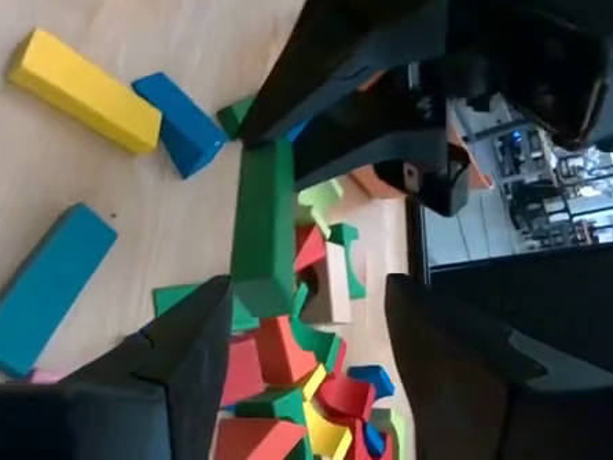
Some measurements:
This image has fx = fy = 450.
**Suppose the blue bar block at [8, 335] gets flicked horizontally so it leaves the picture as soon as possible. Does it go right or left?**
left

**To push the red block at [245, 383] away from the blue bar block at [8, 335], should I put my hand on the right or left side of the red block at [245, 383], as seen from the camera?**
left

